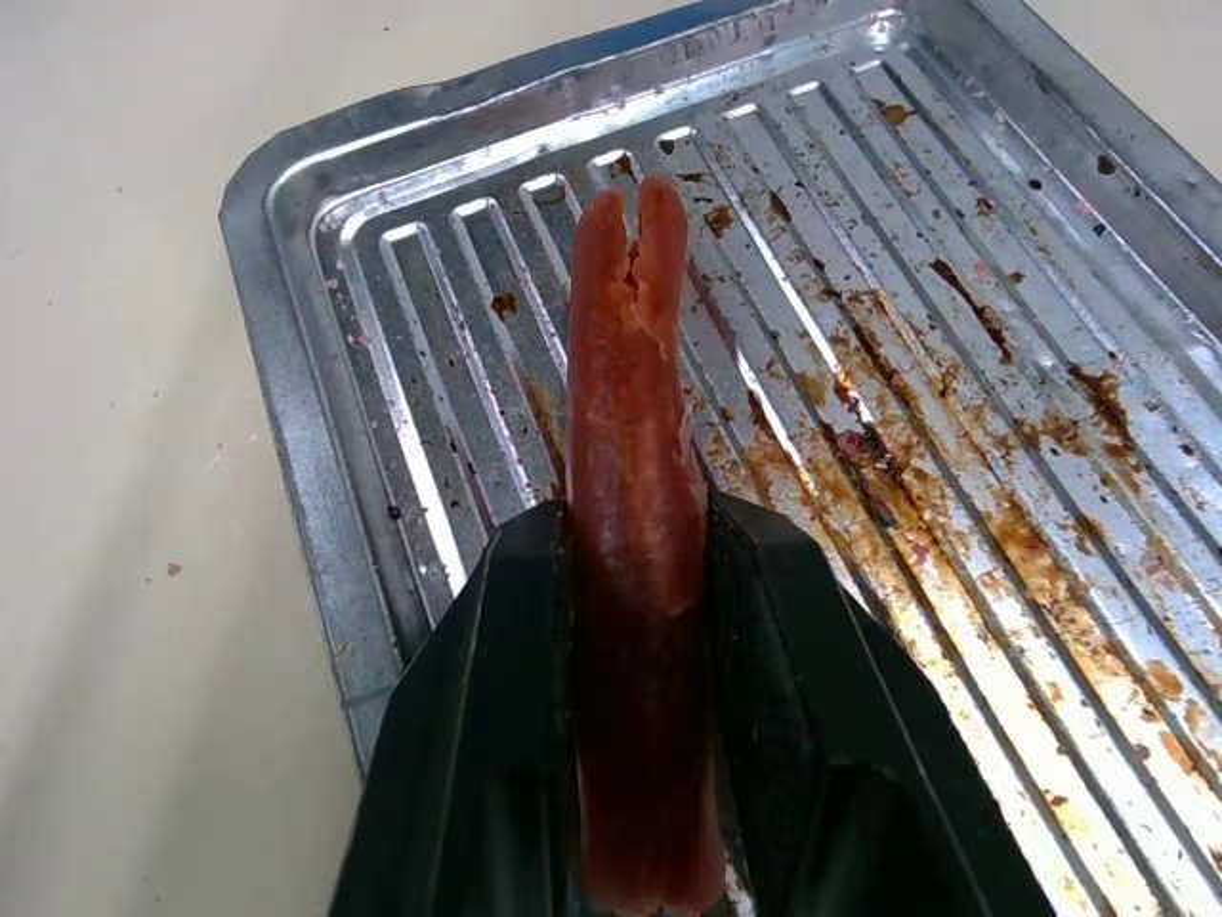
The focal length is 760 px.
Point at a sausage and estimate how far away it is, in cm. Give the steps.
Pixel: (638, 501)
Opposite edges: (573, 550), (703, 543)
Apparent size = sqrt((703 - 573)^2 + (550 - 543)^2) = 130 px
Real size: about 1.5 cm
Depth = focal length * real size / apparent size = 760 * 1.5 / 130 = 8.8 cm
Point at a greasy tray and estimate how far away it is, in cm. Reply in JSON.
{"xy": [951, 316], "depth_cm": 11.4}
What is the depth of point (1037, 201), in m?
0.12
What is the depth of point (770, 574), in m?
0.07
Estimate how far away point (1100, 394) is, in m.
0.11
